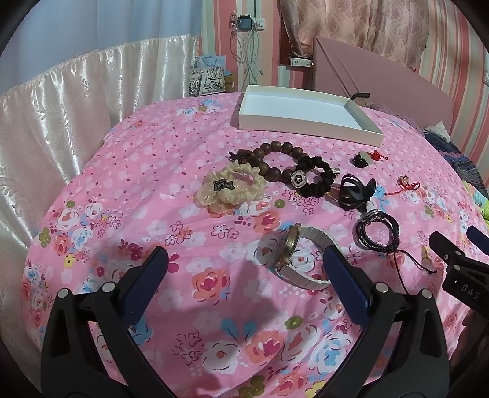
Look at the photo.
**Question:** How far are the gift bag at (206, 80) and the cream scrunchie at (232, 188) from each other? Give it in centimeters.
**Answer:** Around 83.3 centimeters.

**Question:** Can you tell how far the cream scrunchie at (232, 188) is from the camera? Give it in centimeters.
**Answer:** Around 23.4 centimeters.

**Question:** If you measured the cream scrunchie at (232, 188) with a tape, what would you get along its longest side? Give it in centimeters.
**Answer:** Around 8.8 centimeters.

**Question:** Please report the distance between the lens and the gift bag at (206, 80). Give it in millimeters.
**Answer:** Around 815 millimeters.

